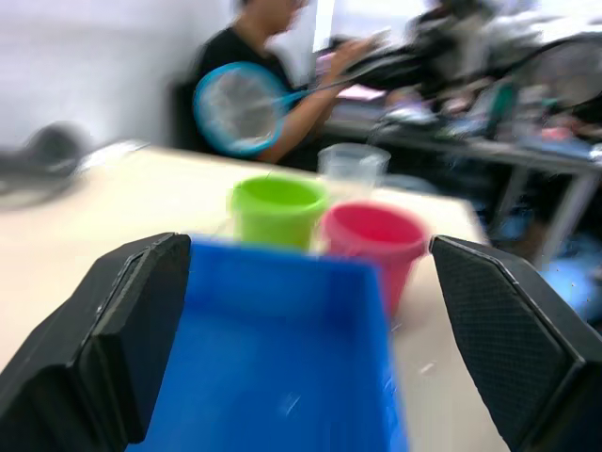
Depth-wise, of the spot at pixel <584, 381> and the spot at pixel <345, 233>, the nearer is the spot at pixel <584, 381>.
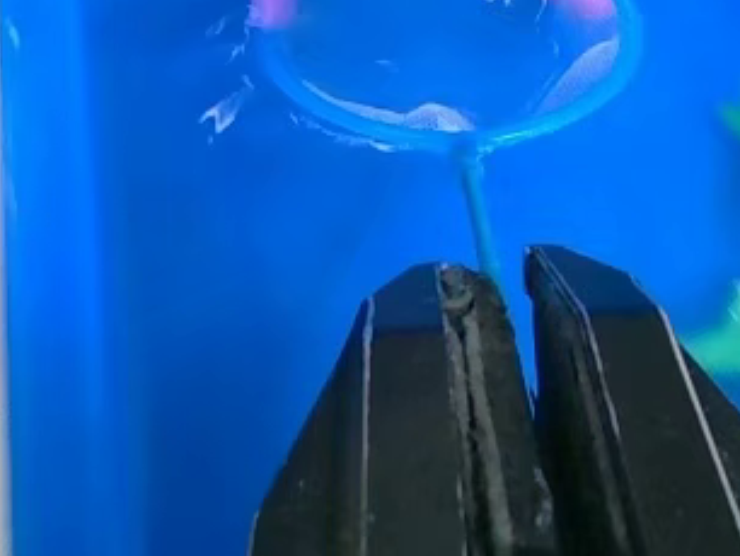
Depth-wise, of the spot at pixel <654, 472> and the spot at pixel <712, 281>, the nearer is the spot at pixel <654, 472>.
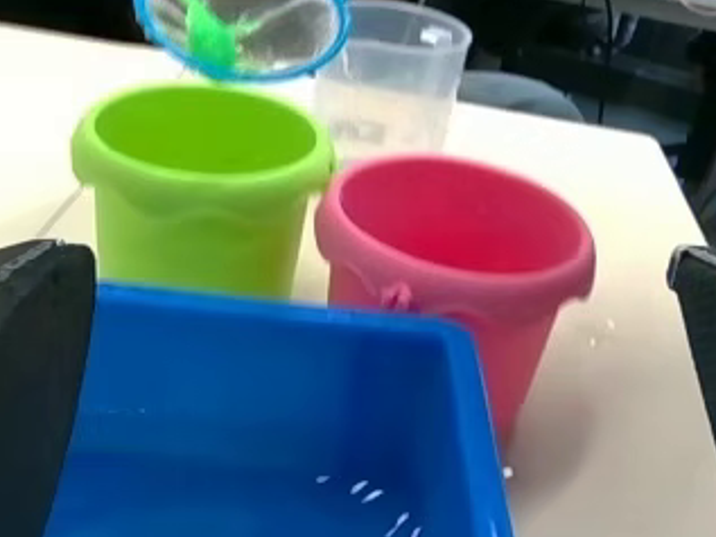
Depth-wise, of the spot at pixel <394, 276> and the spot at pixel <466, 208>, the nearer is the spot at pixel <394, 276>.
